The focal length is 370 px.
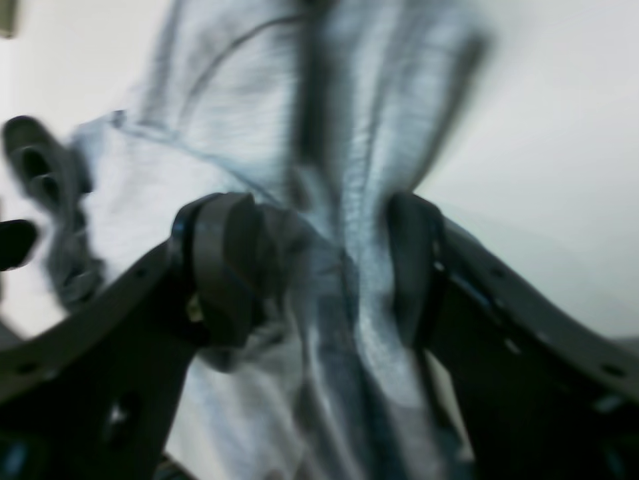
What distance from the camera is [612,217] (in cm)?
8.2

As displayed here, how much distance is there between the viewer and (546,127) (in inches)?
3.59

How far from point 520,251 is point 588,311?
0.02 metres

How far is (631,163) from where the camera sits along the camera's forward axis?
8.0 centimetres

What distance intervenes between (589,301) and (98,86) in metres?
0.36

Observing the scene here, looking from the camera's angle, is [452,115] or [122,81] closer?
[452,115]

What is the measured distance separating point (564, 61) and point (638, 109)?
0.069 ft

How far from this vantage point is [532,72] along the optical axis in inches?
3.65

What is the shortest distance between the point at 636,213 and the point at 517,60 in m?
0.05

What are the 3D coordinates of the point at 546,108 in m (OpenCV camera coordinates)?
(0.059, -0.034, 0.091)

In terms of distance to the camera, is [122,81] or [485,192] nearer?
[485,192]

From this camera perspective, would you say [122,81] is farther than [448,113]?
Yes

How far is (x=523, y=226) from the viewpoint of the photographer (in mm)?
94

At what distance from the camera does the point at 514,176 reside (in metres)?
0.10

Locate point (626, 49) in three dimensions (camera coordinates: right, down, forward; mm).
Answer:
(72, -45, 81)

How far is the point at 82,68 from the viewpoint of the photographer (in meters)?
0.34

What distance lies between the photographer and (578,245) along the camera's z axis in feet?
0.28

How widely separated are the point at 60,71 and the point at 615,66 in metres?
0.47

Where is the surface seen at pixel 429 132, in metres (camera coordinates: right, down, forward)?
(0.032, -0.031, 0.103)

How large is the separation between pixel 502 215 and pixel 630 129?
0.111 ft

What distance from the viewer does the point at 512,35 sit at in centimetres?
9.6
